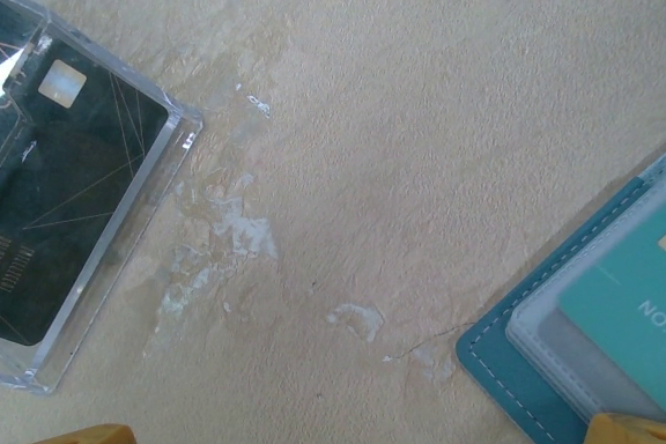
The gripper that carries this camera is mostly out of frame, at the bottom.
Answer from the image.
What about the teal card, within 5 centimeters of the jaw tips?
nope
